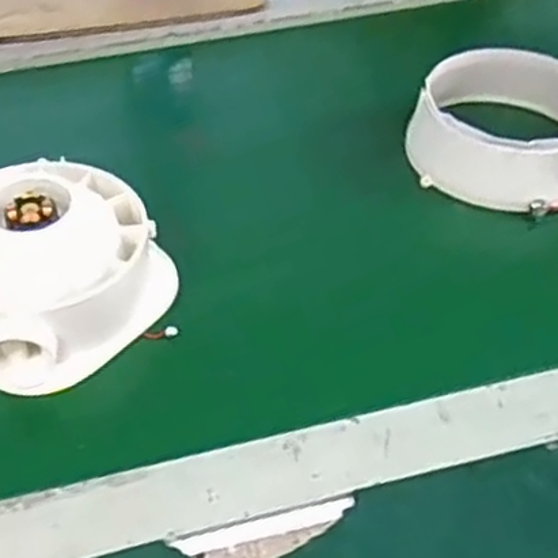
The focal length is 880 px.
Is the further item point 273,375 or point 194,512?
point 273,375

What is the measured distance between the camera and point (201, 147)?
2.880ft

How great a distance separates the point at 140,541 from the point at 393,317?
0.521m

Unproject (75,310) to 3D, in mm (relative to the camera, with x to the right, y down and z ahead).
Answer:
(-109, 17, 465)

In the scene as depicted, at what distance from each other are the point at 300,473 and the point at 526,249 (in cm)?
46.6

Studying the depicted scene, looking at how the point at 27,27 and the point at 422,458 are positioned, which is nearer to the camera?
the point at 422,458

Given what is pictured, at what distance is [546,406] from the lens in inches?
18.61

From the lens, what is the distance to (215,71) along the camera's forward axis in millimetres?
845

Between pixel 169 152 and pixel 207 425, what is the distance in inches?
11.30

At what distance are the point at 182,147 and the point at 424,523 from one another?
0.546 m

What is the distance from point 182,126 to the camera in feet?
2.867

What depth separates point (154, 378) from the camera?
3.074 feet

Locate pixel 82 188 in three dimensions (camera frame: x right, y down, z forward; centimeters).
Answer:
(-11.8, -5.5, 51.8)

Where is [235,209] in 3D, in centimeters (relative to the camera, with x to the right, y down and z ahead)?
(-4.5, -7.0, 89.1)

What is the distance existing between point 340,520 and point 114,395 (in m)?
0.567

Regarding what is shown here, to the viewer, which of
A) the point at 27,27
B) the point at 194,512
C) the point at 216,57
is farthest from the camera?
the point at 216,57

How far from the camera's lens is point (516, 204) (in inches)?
23.20

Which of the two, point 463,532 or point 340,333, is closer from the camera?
point 463,532

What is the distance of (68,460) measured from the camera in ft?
3.155

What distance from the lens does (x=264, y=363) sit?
3.000 ft

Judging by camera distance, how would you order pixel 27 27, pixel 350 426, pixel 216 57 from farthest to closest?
pixel 216 57 > pixel 27 27 > pixel 350 426

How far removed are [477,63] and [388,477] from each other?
33.2 centimetres

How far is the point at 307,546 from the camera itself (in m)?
0.407
